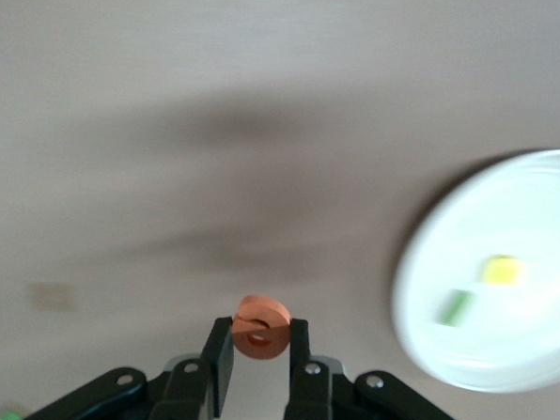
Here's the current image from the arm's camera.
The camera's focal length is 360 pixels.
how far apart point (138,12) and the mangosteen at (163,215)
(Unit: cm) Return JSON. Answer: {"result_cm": null}
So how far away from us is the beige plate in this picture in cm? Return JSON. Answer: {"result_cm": 29.6}
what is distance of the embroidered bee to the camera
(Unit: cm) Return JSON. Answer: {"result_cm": null}
